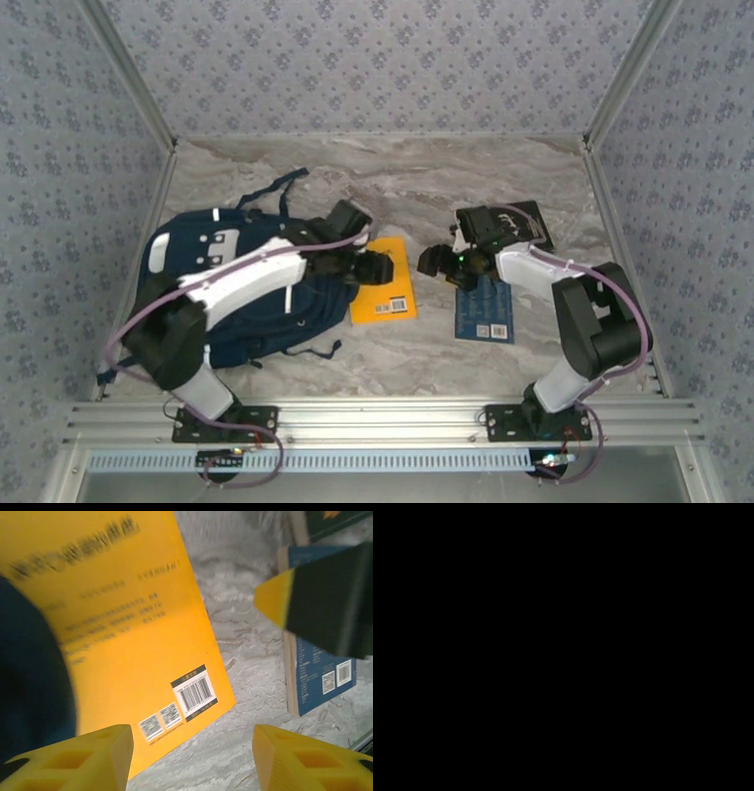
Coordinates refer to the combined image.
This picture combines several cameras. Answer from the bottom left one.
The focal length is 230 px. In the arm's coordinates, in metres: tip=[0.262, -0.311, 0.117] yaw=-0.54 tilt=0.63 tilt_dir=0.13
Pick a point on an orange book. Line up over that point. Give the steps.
Orange book: pixel (116, 627)
Going straight down, the gripper lands at: (131, 689)
Error right in the picture ≈ -0.010 m
Error up in the picture ≈ 0.045 m
Picture right, in the arm's axes = (cos(yaw), sin(yaw)) = (cos(-0.54), sin(-0.54)) = (0.858, -0.514)
Picture up, in the arm's axes = (-sin(yaw), cos(yaw)) = (0.514, 0.858)
Move = error right × picture right + error up × picture up = -0.010 × (0.858, -0.514) + 0.045 × (0.514, 0.858) = (0.015, 0.044) m
New position = tip + move = (0.262, -0.311) + (0.015, 0.044) = (0.277, -0.267) m
Length of the move = √(0.015² + 0.044²) = 0.046 m
Lined up before the move (within 0.02 m)? 0.046 ≥ 0.02, so no
